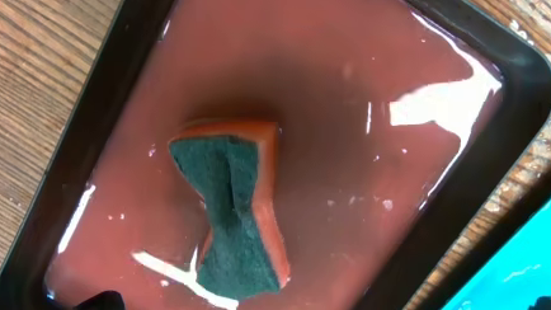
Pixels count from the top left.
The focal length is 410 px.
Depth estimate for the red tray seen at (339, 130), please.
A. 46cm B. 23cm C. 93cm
B. 23cm

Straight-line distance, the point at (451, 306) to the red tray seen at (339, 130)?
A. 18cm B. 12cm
B. 12cm

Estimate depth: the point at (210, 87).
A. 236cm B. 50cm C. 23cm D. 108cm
C. 23cm

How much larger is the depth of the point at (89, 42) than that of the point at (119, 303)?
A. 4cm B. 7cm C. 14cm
C. 14cm

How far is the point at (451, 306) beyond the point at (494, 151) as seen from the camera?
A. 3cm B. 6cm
A. 3cm

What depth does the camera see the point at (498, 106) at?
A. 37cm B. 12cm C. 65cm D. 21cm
D. 21cm

